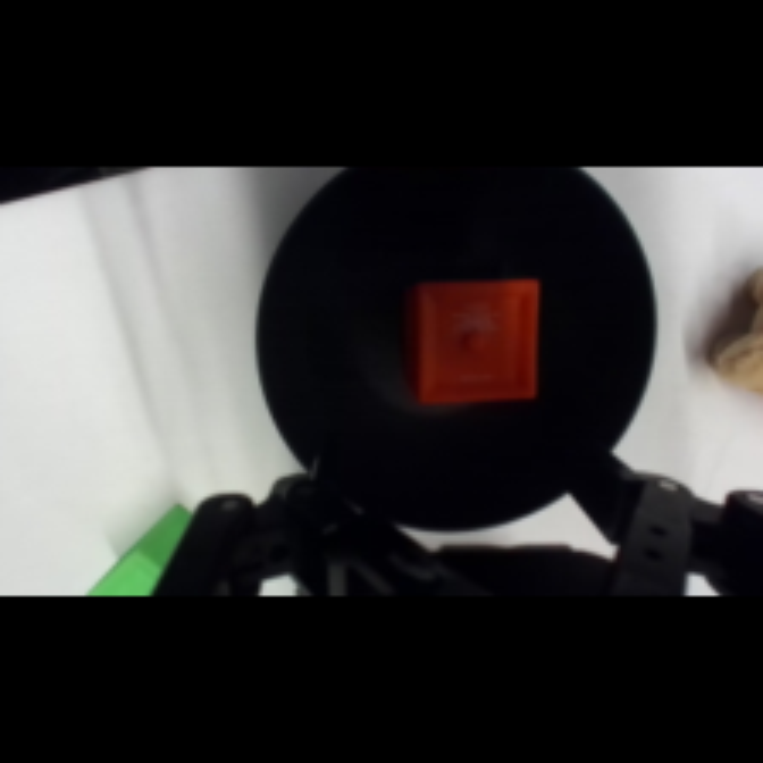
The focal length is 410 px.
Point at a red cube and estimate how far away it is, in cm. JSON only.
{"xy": [478, 342], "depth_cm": 18.9}
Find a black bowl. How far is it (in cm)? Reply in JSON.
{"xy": [342, 274], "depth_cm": 22.1}
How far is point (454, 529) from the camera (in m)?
0.193
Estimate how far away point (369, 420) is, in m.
0.235
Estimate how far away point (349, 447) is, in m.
0.216
